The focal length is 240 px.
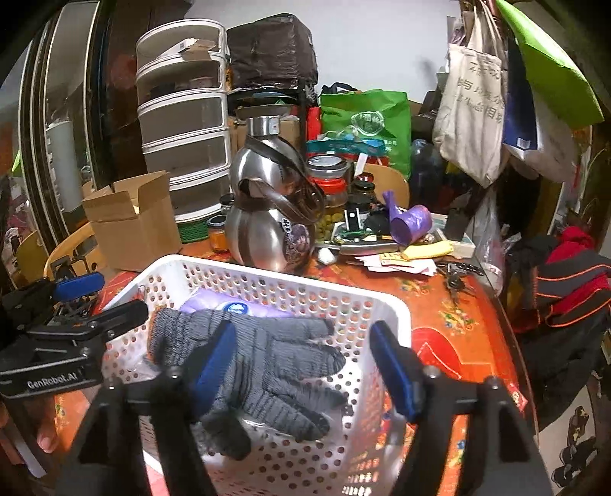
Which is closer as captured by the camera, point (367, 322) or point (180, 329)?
point (180, 329)

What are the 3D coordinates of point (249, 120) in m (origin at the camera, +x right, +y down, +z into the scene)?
(-0.082, -0.221, 0.311)

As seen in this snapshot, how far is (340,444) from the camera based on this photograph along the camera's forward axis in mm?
189

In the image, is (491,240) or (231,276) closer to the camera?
(231,276)

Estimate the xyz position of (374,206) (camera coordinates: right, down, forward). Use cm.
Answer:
(17.7, -13.7, 55.4)

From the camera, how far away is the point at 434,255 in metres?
0.436

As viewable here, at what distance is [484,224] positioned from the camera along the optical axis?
547mm

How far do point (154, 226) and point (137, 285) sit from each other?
0.233 m

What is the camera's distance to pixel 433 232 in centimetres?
52.5

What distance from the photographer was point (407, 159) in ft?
2.748

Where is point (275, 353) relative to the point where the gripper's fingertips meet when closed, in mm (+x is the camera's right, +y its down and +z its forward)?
(-22, 35, 44)

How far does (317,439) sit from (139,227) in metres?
0.456

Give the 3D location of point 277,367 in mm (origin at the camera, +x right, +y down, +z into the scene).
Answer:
(-20, 82, 168)

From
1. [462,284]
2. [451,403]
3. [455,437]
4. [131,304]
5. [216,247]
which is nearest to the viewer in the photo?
[451,403]

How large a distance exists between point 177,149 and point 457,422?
27.46 inches

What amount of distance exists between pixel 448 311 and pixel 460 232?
22.7 centimetres

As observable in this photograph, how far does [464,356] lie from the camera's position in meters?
0.271

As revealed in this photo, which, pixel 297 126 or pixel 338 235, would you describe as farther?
pixel 297 126

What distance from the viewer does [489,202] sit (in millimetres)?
535

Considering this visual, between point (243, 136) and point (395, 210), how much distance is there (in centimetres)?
66.6

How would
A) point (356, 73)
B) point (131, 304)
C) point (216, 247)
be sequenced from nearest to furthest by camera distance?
1. point (131, 304)
2. point (216, 247)
3. point (356, 73)

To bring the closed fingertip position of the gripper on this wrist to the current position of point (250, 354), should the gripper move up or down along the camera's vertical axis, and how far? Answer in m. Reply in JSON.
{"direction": "down", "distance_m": 0.036}

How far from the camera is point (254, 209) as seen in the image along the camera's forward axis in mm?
348

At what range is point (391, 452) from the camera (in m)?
0.097

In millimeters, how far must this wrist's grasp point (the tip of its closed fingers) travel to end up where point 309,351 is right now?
61

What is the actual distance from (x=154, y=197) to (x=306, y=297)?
38.2cm

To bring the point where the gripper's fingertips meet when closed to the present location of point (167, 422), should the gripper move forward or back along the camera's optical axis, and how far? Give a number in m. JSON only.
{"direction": "back", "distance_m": 0.078}
